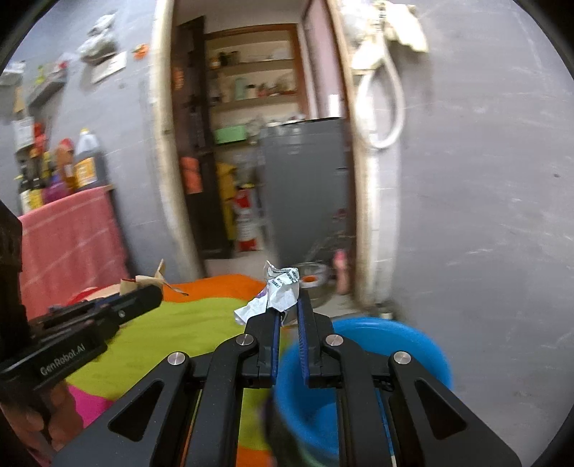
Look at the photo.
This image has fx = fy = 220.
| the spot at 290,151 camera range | 1032mm |
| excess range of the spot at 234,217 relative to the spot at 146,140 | 1095mm |
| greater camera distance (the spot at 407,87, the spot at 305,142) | the spot at 305,142 |
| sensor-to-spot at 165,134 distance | 620mm |
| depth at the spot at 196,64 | 1140mm |
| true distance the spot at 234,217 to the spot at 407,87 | 1469mm |
